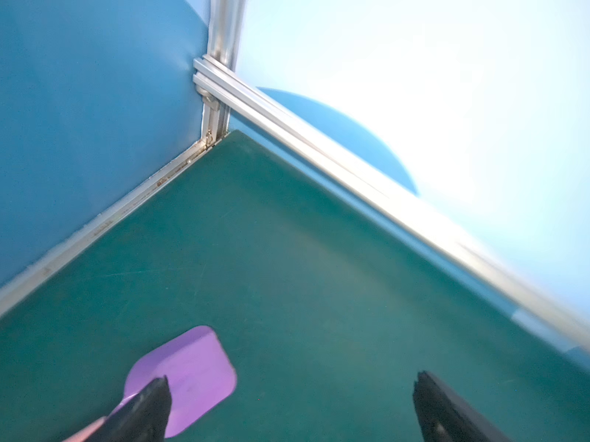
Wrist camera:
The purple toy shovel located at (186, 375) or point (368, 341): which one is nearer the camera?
The purple toy shovel located at (186, 375)
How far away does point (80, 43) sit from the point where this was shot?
About 21.0cm
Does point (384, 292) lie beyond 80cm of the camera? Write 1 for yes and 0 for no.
0
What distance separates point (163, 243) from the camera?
About 28.4cm
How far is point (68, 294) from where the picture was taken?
About 22.3cm
